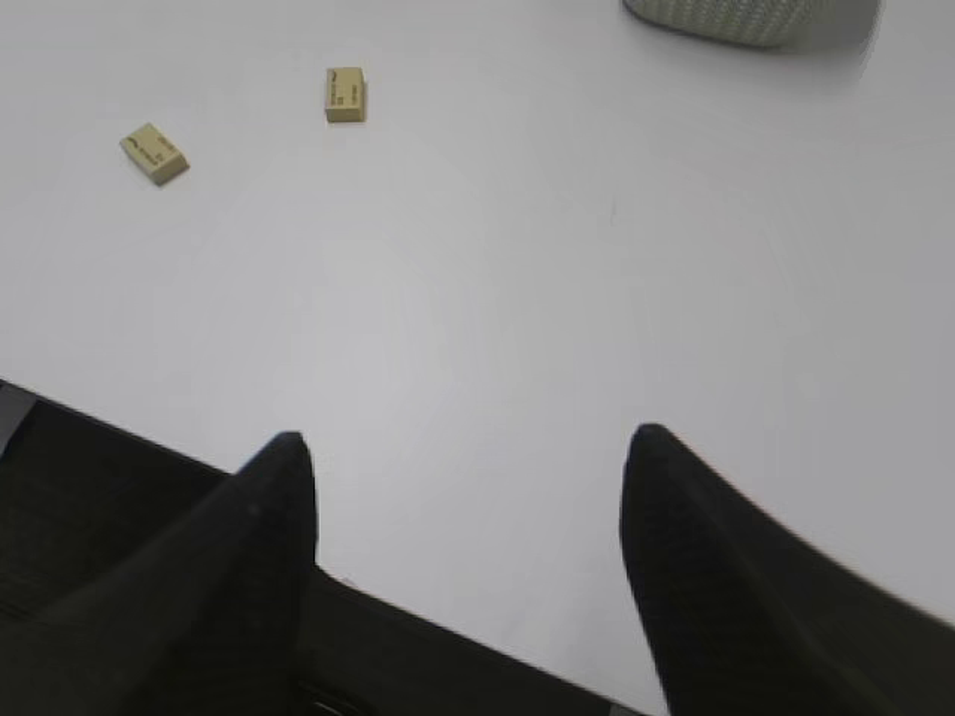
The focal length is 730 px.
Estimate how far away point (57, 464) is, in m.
1.06
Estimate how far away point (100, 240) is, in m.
0.39
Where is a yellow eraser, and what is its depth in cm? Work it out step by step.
Pixel: (146, 148)
Endpoints: (134, 132), (174, 174)
Size in pixels = sqrt((174 - 134)^2 + (174 - 132)^2) = 58 px
Actual size: about 3.3 cm
Depth = focal length * actual size / size in pixels = 730 * 3.3 / 58 = 41.5 cm
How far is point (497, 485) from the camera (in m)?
0.33
